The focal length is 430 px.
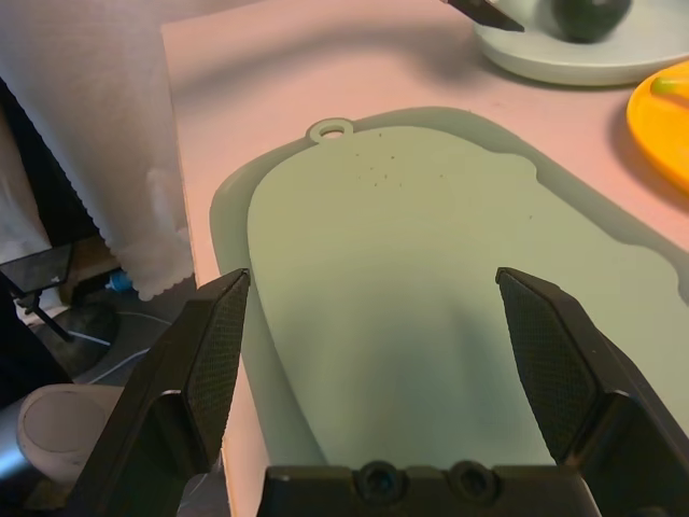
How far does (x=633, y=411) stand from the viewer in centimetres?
7.4

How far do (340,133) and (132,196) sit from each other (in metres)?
0.841

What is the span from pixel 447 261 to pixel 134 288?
1.128 m

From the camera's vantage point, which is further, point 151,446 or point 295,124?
point 295,124

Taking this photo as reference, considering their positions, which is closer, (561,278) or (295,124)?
(561,278)

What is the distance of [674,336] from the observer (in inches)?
7.08

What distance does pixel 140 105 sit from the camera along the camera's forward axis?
2.974ft

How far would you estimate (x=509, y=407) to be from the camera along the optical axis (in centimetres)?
17.2

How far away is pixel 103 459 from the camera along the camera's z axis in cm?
6.6

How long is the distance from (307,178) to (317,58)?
8.27 inches

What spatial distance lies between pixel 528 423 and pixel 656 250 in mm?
120

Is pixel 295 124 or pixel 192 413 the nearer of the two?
pixel 192 413

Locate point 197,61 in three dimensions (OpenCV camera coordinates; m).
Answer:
(-0.159, -0.222, 0.475)

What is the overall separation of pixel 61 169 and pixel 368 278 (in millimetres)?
997

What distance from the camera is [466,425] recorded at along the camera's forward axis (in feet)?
0.556

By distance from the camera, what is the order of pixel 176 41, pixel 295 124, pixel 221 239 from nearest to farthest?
pixel 221 239 → pixel 295 124 → pixel 176 41

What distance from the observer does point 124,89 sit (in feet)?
2.872

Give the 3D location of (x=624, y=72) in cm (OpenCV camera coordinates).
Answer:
(21.4, -13.9, 31.4)

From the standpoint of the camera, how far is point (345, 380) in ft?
0.625

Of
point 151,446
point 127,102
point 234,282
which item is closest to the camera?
point 151,446

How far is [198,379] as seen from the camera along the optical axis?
0.084m

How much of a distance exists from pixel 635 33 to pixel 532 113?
0.152 meters

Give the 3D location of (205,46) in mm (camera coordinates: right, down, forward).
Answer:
(-160, -253, 504)
